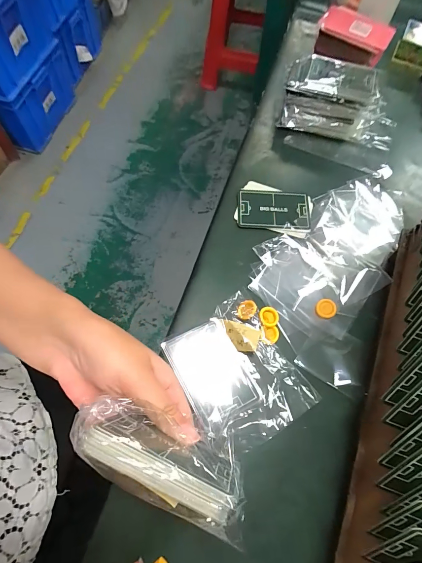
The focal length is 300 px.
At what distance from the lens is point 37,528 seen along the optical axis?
0.283m

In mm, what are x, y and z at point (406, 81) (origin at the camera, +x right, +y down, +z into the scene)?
(302, -293, 506)

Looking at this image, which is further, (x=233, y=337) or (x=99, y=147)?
(x=99, y=147)

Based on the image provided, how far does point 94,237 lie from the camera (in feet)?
4.170

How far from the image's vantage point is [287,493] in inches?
8.66

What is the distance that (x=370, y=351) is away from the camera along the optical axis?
11.10 inches

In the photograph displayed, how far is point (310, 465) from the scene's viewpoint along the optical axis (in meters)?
0.227

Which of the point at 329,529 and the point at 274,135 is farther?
the point at 274,135

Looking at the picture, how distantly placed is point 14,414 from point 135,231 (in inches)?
39.88

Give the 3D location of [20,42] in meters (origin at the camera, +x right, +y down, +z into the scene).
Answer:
(-0.703, -0.857, 1.306)

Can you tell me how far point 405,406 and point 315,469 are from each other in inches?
3.80

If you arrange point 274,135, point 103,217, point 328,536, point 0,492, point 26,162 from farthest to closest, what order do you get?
point 26,162
point 103,217
point 274,135
point 0,492
point 328,536

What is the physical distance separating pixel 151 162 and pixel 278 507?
1464 millimetres

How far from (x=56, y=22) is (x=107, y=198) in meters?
0.771

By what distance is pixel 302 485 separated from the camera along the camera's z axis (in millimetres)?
221

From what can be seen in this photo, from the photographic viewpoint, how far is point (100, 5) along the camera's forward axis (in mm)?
1853

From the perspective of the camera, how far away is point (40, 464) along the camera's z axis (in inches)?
12.16

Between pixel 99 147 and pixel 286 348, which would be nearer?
pixel 286 348

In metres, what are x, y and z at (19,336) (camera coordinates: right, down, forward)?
(-0.143, 0.045, 0.224)

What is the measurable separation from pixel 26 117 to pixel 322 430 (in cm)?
163.9

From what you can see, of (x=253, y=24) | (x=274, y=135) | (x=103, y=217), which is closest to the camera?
(x=274, y=135)

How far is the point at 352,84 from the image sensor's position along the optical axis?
1.318 ft

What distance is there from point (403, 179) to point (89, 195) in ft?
4.230
